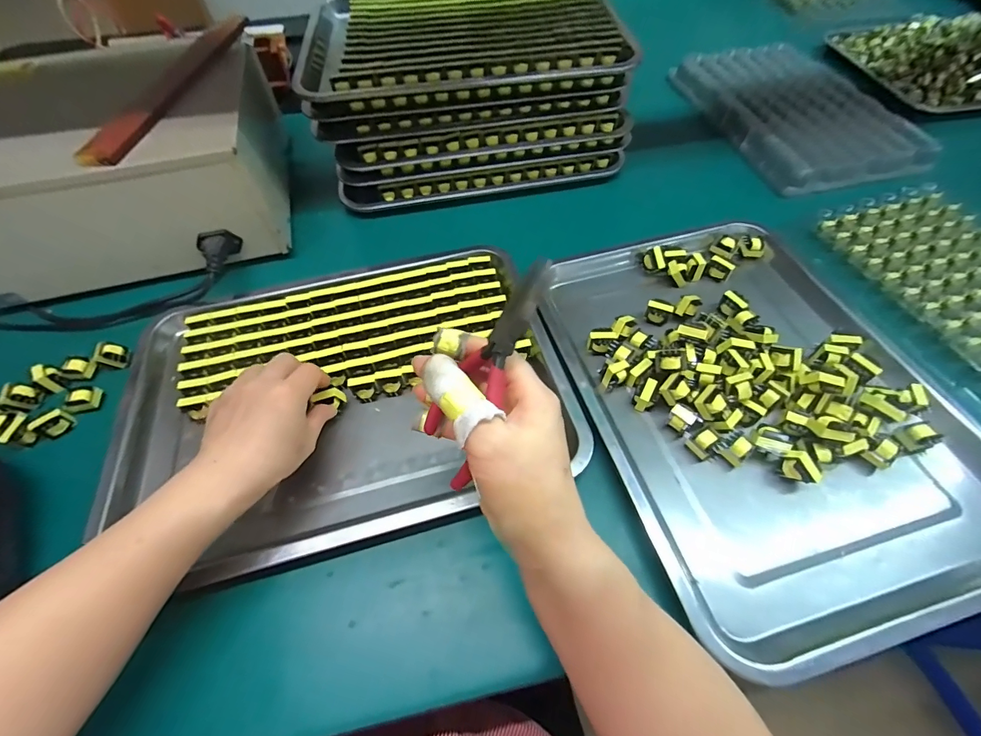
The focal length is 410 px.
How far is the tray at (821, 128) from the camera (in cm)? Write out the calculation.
Endpoints: (670, 72), (939, 150)
Real size ≈ 42.4 cm
Apparent size = √((939 - 670)² + (150 - 72)²) = 280 px
Distance from the camera = focal length × real size / apparent size = 410 × 42.4 / 280 = 62.1 cm
